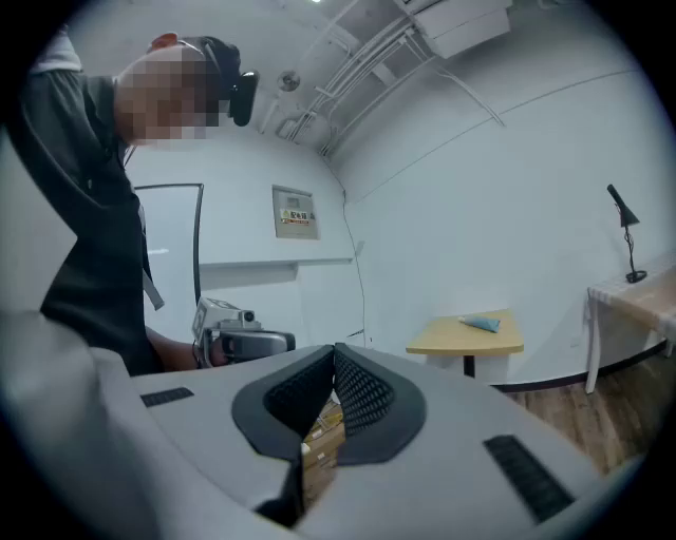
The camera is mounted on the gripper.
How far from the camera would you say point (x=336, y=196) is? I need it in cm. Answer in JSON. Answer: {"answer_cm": 185.8}
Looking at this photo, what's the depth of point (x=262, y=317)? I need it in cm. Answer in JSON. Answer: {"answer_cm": 118.1}
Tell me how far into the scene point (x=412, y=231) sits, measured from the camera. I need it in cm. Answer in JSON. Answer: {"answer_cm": 136.9}
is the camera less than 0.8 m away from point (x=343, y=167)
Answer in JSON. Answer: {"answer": false}
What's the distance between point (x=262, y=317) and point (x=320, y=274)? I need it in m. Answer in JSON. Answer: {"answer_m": 0.641}
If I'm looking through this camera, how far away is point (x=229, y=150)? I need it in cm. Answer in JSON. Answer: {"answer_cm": 113.7}
